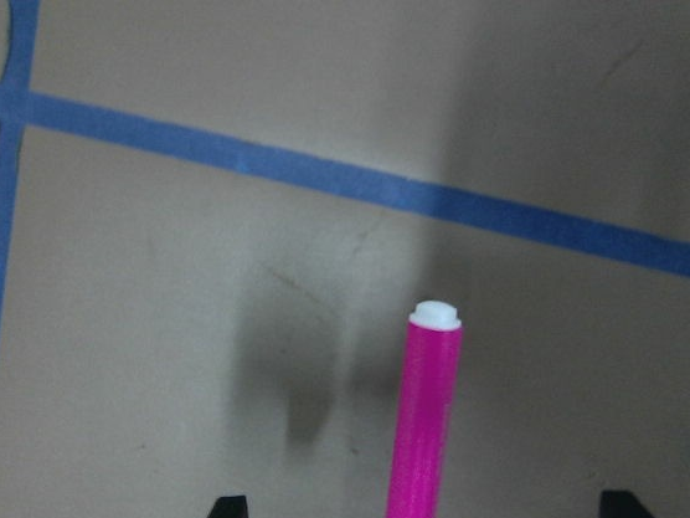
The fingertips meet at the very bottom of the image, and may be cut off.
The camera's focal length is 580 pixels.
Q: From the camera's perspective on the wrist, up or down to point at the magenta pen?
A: up
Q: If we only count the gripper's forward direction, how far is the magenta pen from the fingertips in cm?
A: 1.1 cm
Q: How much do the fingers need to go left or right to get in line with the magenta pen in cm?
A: right by 0.5 cm
